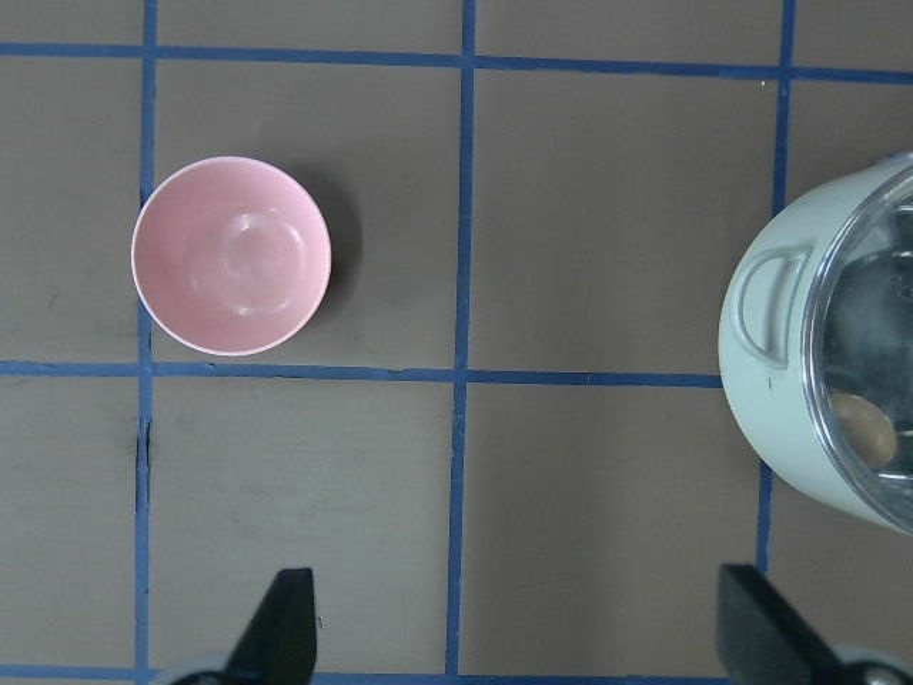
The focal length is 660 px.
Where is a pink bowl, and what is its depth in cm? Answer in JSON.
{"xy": [230, 256], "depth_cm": 49.6}
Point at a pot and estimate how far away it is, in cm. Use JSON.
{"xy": [816, 321], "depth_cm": 37.4}
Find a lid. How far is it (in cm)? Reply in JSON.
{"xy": [858, 324], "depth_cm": 47.7}
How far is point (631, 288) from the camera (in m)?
0.508
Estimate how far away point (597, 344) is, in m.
0.509
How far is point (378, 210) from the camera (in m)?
0.503
